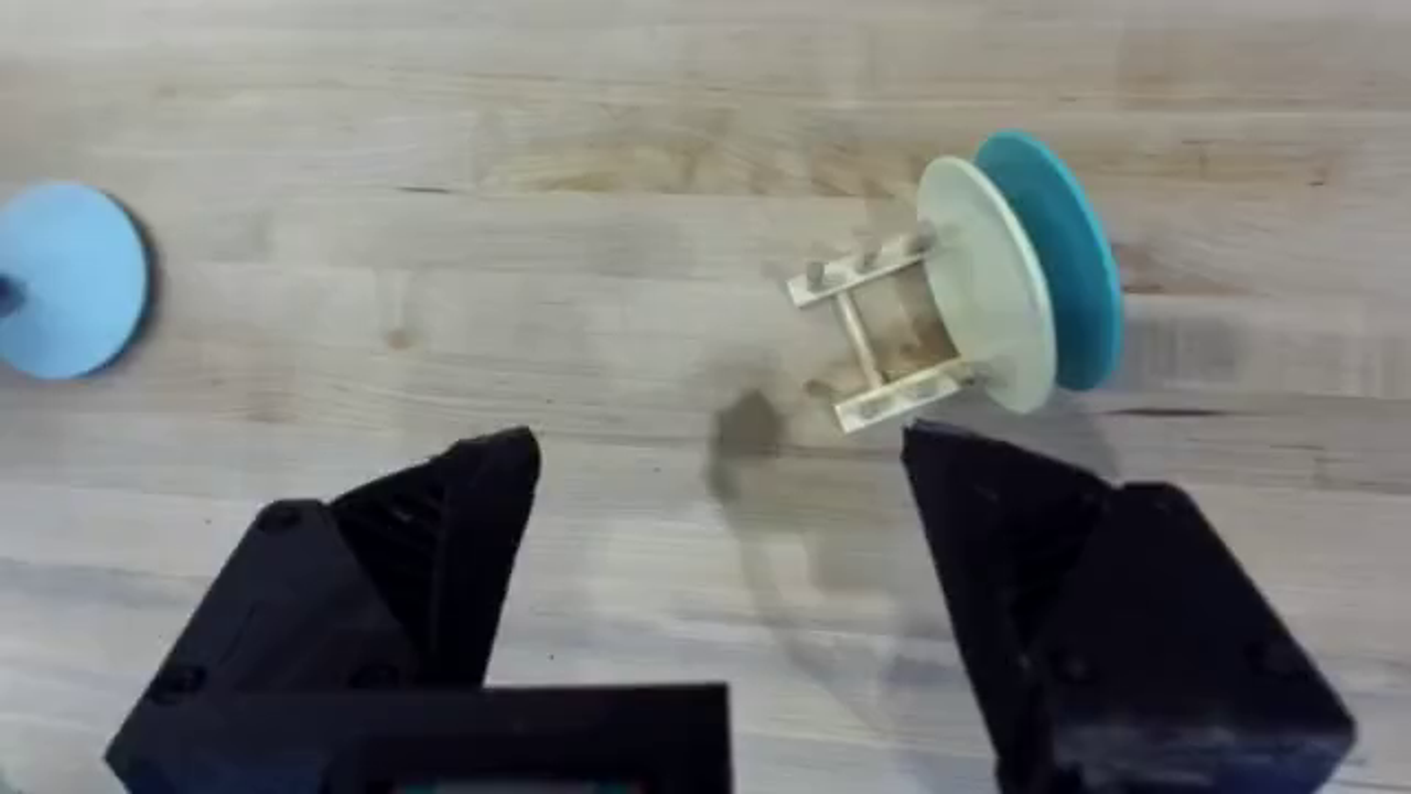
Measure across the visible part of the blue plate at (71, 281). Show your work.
True size: about 11.4 cm
Opposite edges: (78, 184), (78, 376)
Size in pixels = 376 - 184 = 192 px
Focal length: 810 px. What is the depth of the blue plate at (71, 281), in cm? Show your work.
Distance from the camera = focal length * true size / size in pixels = 810 * 11.4 / 192 = 48.1 cm
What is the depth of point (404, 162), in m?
0.454
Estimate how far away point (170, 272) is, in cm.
47.3
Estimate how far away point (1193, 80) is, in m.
0.396
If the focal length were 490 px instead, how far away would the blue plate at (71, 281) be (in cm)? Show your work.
Distance from the camera = focal length * true size / size in pixels = 490 * 11.4 / 192 = 29.1 cm
